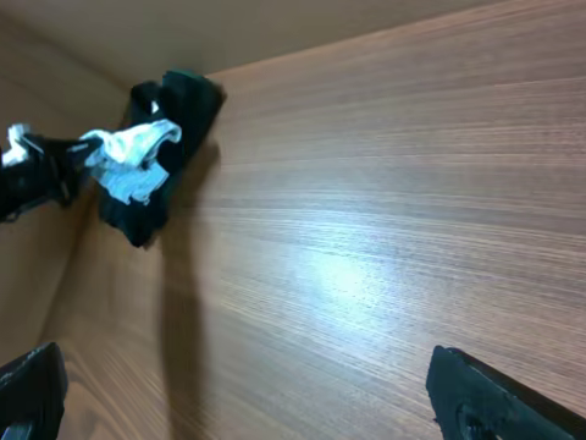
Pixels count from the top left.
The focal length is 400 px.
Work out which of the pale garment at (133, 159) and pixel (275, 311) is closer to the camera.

Pixel (275, 311) is closest.

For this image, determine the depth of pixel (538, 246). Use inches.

The depth is 13 in.

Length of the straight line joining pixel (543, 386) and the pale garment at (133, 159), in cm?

Approximately 55 cm.

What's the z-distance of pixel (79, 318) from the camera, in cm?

The camera is 72 cm from pixel (79, 318).

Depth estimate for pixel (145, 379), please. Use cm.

It's roughly 55 cm from the lens.

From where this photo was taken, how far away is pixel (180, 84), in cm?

It's 63 cm away.

